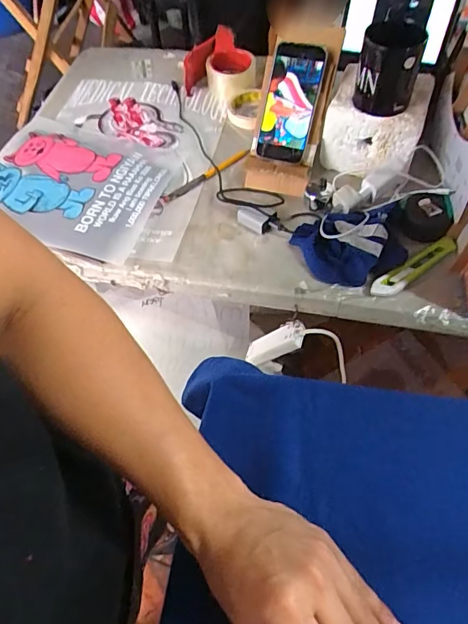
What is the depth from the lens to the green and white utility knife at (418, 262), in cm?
61.4
